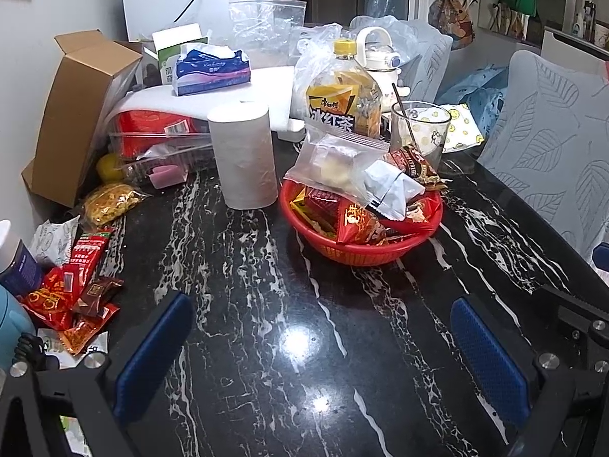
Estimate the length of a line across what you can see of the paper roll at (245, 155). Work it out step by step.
Physical span ≈ 7.2 cm
Edges: (215, 159), (272, 152)
Span in pixels = √((272 − 215)² + (159 − 152)²) = 57 px
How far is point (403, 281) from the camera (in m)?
0.32
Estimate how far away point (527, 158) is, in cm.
59.9
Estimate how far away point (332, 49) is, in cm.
53.1
